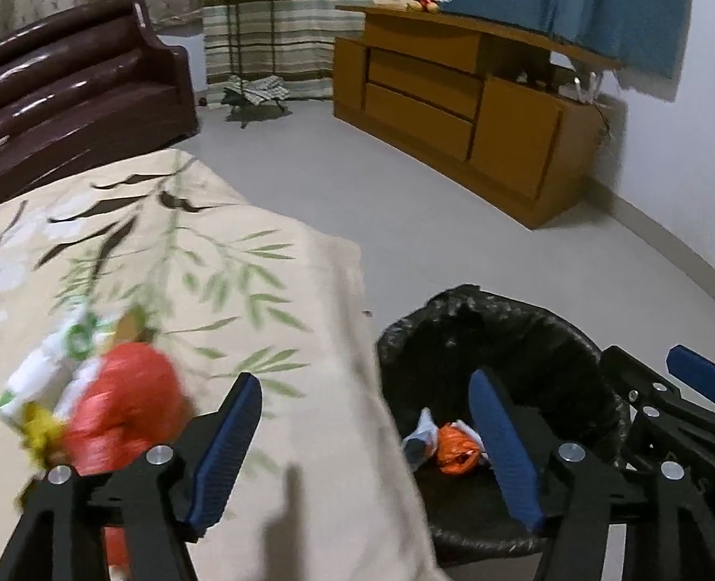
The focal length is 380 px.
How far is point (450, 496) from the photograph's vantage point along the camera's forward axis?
292 mm

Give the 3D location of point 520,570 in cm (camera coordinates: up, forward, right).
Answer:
(-53.1, 51.2, 30.3)

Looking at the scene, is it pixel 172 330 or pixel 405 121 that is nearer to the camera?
pixel 172 330

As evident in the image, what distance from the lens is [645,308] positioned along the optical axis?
3.366ft

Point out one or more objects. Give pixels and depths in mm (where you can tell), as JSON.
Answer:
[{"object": "cloth-covered table", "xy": [261, 265], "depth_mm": 226}, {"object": "plant stand", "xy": [249, 19], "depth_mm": 1740}, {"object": "bin", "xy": [537, 326], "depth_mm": 345}, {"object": "white-green wrapper", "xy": [53, 363], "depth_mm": 145}, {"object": "dark brown sofa", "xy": [35, 93]}, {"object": "red plastic bag", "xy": [127, 412], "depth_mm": 121}]

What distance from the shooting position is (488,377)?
4.15 inches

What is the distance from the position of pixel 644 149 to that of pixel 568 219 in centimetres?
49.5

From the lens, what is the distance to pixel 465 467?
323 mm

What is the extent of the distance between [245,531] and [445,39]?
149.7cm

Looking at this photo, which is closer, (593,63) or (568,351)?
(568,351)

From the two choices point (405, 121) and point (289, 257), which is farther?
point (405, 121)

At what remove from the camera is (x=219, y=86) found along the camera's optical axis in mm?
2092

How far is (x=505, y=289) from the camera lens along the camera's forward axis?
107.9 cm

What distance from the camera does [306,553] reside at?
0.118 meters

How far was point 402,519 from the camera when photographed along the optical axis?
13.9cm

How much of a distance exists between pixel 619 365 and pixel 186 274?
24.9 centimetres

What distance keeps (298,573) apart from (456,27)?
1.477 meters

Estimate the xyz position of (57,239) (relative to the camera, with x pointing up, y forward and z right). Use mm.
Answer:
(46, 267, -282)
